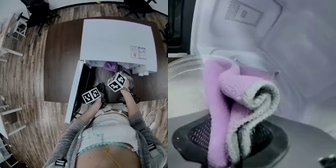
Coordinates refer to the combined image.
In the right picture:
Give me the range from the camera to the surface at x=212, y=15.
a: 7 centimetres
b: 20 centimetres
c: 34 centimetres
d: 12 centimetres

d

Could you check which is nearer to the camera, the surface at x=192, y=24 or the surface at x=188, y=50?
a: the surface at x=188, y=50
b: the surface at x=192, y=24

b

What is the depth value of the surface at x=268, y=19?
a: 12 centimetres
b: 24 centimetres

b

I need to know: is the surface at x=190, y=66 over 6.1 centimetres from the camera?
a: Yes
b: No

a

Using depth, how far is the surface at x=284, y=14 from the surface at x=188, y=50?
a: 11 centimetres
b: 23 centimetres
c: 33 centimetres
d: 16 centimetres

c

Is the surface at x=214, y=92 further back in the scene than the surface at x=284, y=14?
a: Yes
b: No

b

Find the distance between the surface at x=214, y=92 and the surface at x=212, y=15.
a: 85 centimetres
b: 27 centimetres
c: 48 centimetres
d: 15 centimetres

d

